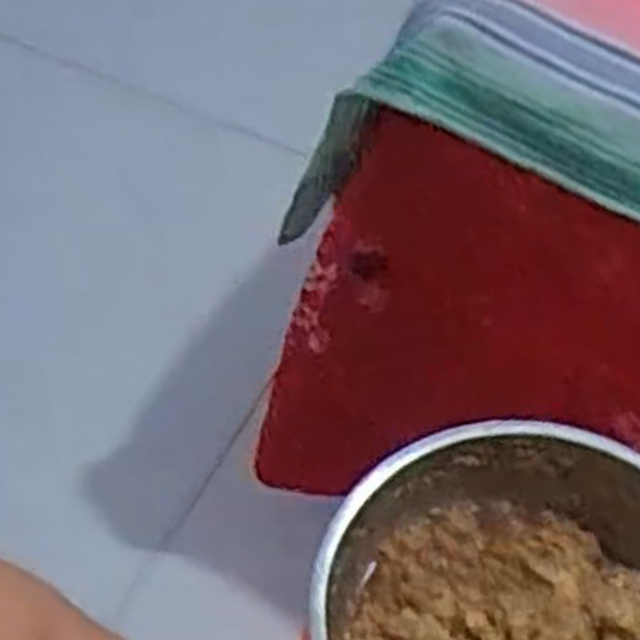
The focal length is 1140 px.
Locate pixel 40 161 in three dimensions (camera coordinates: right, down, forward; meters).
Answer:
(-0.244, -0.135, 1.027)

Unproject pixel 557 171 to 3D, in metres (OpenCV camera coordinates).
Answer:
(0.135, -0.082, 0.666)

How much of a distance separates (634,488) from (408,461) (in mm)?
130

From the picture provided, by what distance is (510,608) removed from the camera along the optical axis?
619mm

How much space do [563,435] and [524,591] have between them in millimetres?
91

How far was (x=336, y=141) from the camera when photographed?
2.453 feet

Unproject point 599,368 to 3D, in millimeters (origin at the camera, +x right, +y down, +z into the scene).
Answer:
(183, 33, 746)

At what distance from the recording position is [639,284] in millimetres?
687

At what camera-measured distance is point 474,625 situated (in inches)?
23.93

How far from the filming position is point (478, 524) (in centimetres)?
66.3

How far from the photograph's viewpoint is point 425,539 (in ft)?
2.153

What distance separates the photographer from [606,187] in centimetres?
65.0

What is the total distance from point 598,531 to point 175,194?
505mm

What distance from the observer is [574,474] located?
64.3 centimetres

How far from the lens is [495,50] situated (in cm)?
66.6
